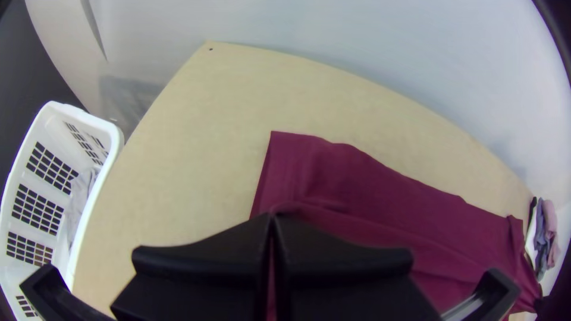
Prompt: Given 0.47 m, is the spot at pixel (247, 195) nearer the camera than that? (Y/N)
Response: Y.

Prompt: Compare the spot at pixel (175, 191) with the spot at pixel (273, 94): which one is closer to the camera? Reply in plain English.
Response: Should be the spot at pixel (175, 191).

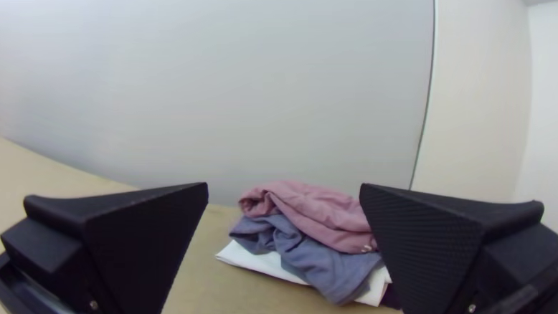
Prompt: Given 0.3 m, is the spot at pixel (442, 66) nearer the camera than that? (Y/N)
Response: N.

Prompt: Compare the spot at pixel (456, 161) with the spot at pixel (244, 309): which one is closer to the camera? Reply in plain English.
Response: Should be the spot at pixel (244, 309).

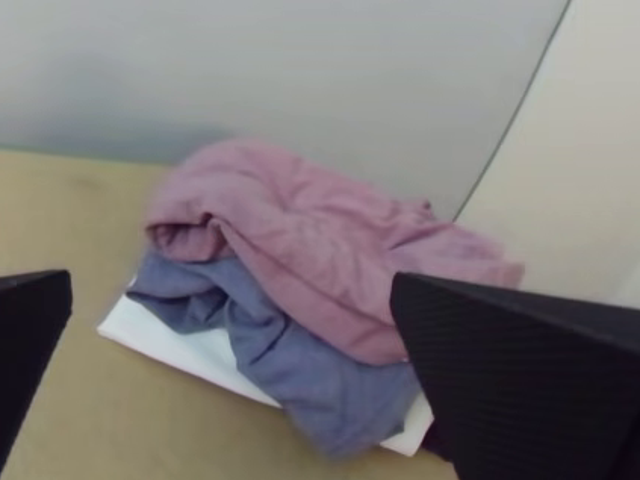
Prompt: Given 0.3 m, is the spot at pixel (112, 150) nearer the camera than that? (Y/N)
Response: N.

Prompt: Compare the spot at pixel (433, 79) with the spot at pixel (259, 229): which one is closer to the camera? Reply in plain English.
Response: Should be the spot at pixel (259, 229).

